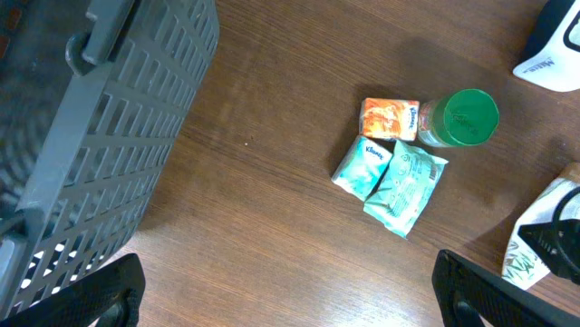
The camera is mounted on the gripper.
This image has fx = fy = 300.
How far is point (523, 248) from me, looking through this camera in metres? A rough figure will do. Answer: 0.40m
From the camera, how far is point (304, 268) in metres? A rough figure will do. Answer: 0.43m
What's the distance to point (49, 123) from the camera position in metres? A rough figure will do. Answer: 0.39m
From the camera's point of view, is point (250, 33) more than 0.2m away? True or false? Answer: true
Estimate how far from the lens point (177, 64) is. Answer in metres. A rough figure will do. Answer: 0.28m
How far off is point (501, 74) from whoever took this picture in metres? A rough figure will do. Answer: 0.42m
Estimate how far point (207, 106) lies from point (49, 123) in the physical scene. Answer in metres. A rough figure will do. Answer: 0.21m
